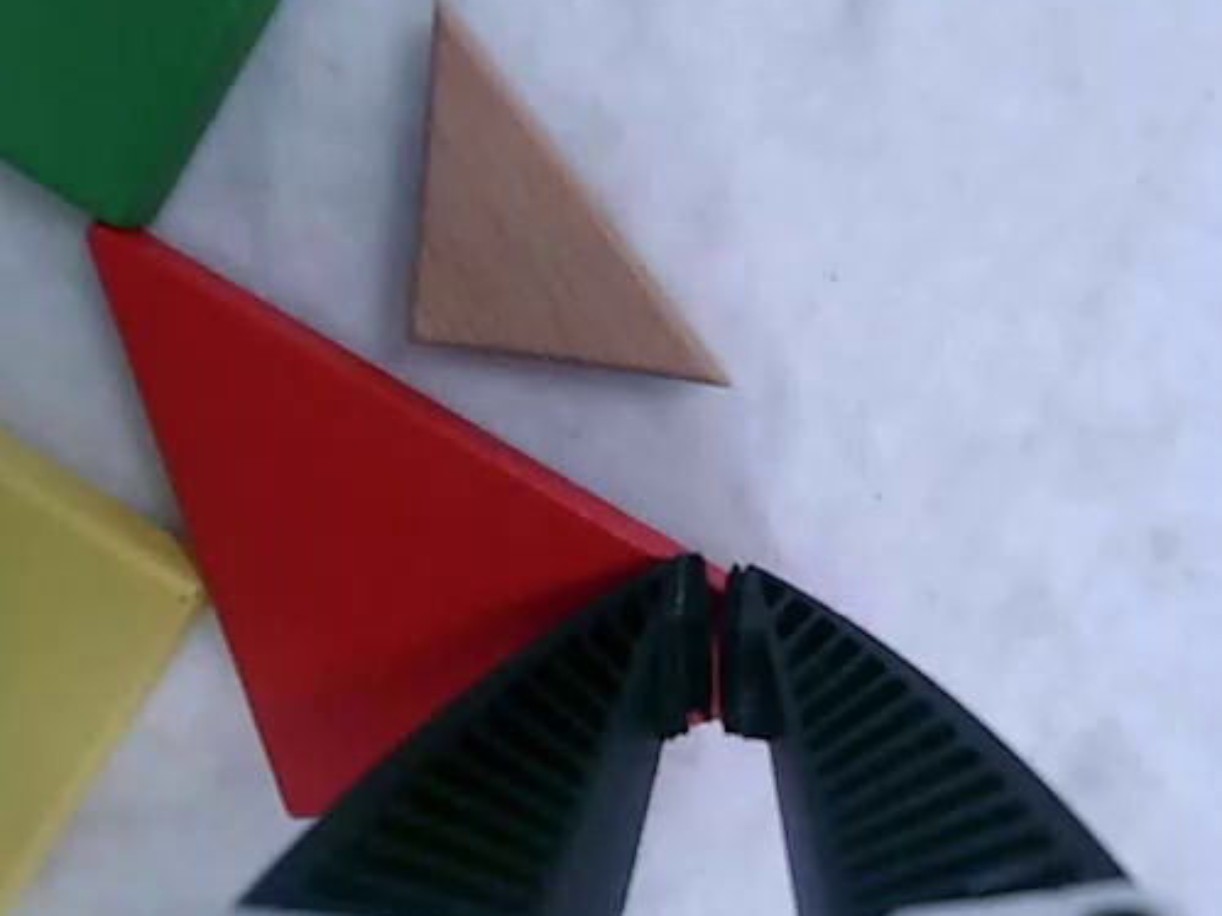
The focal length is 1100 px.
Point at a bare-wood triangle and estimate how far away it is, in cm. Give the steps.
Position in the image: (525, 236)
Edge pixels: (410, 320), (586, 188)
Apparent span = sqrt((586 - 410)**2 + (320 - 188)**2) = 220 px
True span ~ 2.3 cm
Depth = focal length * true span / apparent span = 1100 * 2.3 / 220 = 11.5 cm
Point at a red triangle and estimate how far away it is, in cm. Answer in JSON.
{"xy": [351, 535], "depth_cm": 11.9}
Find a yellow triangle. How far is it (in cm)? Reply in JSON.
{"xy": [33, 652], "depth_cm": 12.1}
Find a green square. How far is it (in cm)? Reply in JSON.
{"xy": [94, 15], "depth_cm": 10.9}
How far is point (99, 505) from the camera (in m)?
0.123
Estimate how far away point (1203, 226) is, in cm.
13.1
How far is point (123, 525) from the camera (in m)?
0.124
